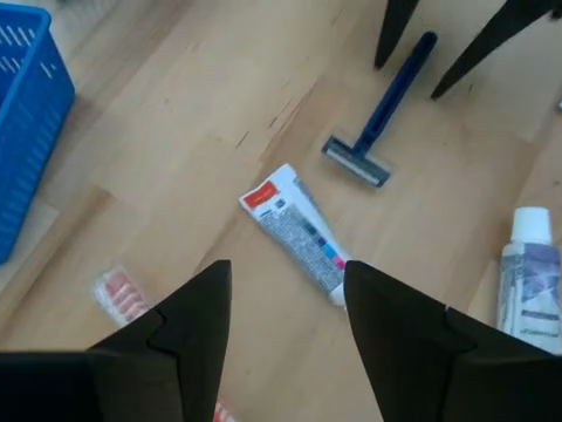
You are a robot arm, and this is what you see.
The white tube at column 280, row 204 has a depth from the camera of 217 mm.
